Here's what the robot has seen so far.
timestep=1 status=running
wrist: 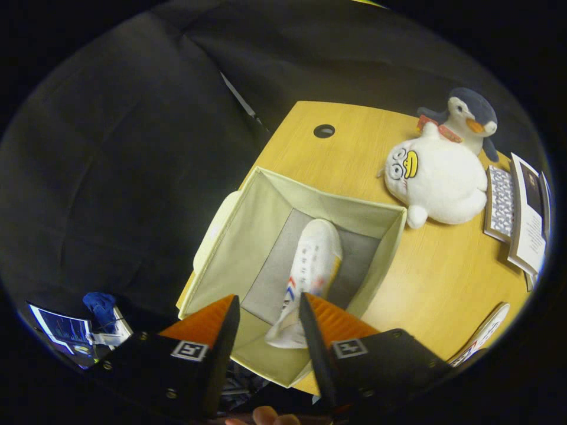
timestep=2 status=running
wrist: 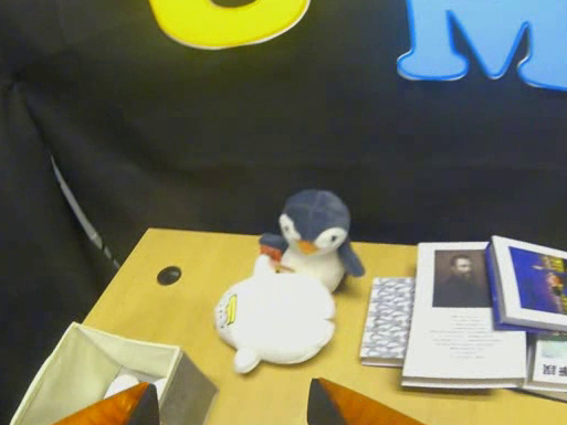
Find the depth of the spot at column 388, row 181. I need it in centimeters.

69.2 cm

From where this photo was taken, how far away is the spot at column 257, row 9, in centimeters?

53.5 cm

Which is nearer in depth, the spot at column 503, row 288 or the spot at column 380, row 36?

The spot at column 503, row 288

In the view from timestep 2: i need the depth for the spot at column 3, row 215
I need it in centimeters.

79.5 cm

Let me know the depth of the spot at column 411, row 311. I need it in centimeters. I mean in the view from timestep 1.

24.4 cm

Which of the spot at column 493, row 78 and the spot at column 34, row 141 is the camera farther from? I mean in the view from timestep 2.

The spot at column 34, row 141

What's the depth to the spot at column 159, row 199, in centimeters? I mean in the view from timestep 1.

66.8 cm

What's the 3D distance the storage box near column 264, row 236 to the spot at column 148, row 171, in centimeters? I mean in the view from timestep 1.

57.2 cm

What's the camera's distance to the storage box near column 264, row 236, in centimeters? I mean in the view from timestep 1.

35.0 cm

